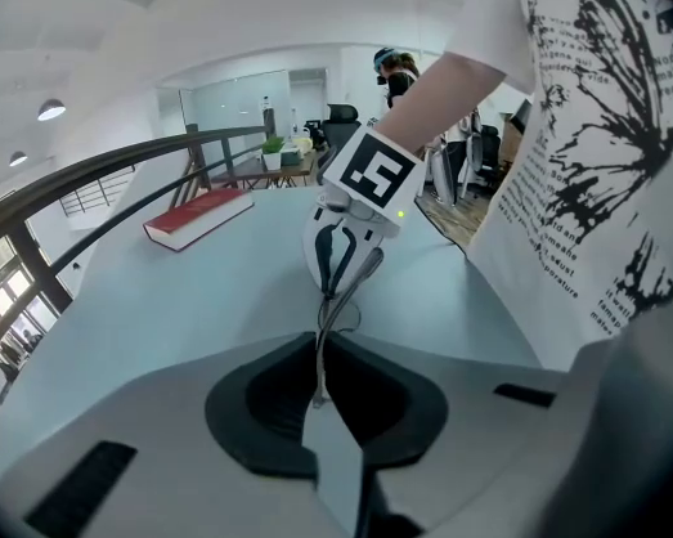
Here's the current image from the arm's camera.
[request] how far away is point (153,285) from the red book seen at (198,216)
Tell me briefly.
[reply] Around 7.7 inches, point to point.
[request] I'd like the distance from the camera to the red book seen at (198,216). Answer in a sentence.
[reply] It's about 15.2 inches away.
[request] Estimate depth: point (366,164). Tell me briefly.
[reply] Somewhere near 6.2 inches.
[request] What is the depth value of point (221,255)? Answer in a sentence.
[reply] It's 13.8 inches away.
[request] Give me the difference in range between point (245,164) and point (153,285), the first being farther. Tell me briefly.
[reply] About 39.4 inches.
